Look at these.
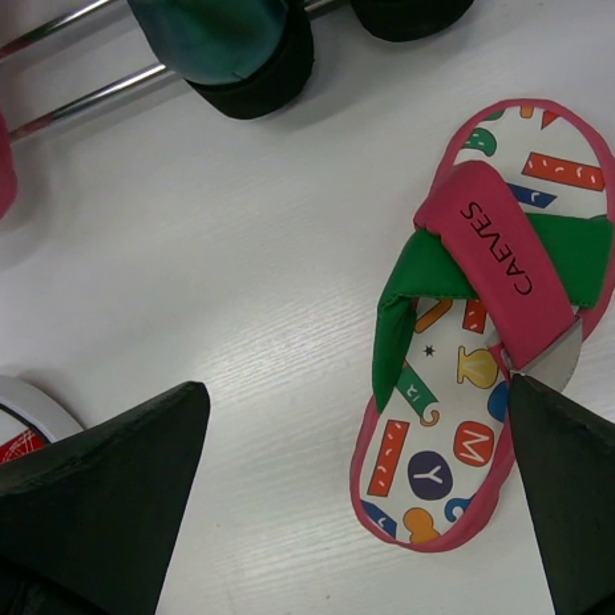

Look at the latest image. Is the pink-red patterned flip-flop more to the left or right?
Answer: Right
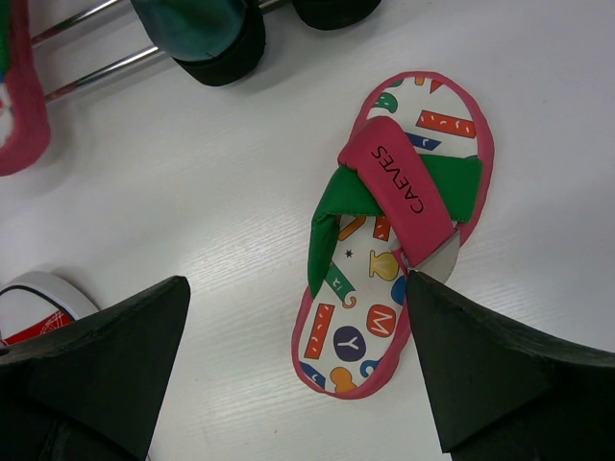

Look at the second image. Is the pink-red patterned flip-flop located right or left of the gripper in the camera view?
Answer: Right
